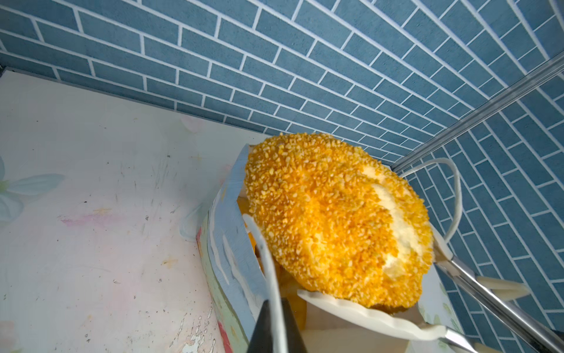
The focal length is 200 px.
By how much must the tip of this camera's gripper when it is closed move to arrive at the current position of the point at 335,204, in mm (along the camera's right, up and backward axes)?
(34, 44, -14)

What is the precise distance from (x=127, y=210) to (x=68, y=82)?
12.04 inches

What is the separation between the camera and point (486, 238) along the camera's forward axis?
635mm

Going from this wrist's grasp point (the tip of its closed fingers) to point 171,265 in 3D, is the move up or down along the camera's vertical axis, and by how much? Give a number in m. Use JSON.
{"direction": "down", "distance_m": 0.067}

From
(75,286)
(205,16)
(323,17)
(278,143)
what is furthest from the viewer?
(323,17)

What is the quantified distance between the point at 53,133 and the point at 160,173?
0.178 meters

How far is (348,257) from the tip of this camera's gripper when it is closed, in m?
0.044

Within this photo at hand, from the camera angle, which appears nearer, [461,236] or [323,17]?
[323,17]

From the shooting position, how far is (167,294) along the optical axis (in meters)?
0.321

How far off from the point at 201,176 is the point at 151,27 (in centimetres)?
26.8

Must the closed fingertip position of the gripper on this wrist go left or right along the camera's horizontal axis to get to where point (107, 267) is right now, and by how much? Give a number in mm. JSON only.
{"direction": "left", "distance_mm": 255}

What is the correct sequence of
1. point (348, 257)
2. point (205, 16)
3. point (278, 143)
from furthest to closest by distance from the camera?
point (205, 16)
point (278, 143)
point (348, 257)

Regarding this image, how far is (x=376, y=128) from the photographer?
0.687 meters

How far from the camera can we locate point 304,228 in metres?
0.101

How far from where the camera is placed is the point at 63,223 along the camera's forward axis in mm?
302

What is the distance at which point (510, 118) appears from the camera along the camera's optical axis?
1.994ft

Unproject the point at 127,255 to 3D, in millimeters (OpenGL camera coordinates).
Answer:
(-238, -94, -319)

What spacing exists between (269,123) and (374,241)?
1.773 feet

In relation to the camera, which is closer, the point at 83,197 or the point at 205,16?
the point at 83,197

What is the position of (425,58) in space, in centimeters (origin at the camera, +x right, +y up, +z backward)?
(37.1, 30.6, -48.7)

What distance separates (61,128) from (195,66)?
0.268 metres

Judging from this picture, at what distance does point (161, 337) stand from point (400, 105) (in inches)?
30.70

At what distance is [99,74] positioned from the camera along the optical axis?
414 millimetres

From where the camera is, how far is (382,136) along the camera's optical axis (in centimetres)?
73.0

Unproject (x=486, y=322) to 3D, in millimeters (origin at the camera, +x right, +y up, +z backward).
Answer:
(660, -375, -612)

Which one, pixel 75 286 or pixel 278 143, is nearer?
pixel 278 143

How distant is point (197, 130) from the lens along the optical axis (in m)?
0.490
